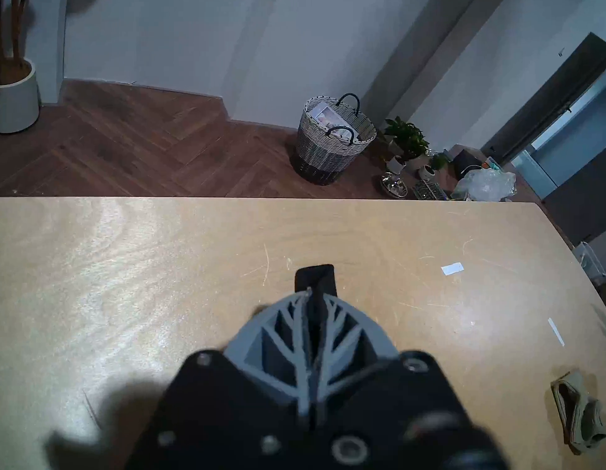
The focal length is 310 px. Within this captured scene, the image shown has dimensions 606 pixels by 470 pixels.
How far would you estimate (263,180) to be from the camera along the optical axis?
1.40 m

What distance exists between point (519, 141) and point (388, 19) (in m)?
2.63

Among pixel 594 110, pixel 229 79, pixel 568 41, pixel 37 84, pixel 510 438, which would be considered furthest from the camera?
pixel 594 110

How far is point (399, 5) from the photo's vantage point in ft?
4.88

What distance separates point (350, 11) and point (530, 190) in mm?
3943

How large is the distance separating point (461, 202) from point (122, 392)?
0.48 metres

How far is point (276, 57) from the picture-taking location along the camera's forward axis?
4.465ft

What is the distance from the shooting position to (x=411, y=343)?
255 millimetres

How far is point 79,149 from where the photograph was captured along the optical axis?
1042 mm

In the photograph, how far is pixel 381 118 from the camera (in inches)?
89.30

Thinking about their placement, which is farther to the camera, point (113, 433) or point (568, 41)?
point (568, 41)

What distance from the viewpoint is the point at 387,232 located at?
32.7cm

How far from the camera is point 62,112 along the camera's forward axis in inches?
42.78

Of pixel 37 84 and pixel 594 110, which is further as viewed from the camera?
pixel 594 110

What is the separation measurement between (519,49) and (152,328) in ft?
9.04

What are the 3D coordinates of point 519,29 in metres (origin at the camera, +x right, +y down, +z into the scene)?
(1.478, -1.393, 1.674)

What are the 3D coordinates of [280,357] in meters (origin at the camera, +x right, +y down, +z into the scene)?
(-0.007, 0.034, 0.085)

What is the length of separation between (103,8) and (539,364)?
1706 mm

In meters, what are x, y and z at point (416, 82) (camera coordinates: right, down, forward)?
(0.809, -1.080, 2.002)

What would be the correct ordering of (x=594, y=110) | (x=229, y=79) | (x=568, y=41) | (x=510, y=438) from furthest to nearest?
1. (x=594, y=110)
2. (x=568, y=41)
3. (x=229, y=79)
4. (x=510, y=438)

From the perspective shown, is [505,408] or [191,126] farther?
[191,126]

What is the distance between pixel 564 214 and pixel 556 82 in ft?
5.23

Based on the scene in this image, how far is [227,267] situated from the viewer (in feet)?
0.72
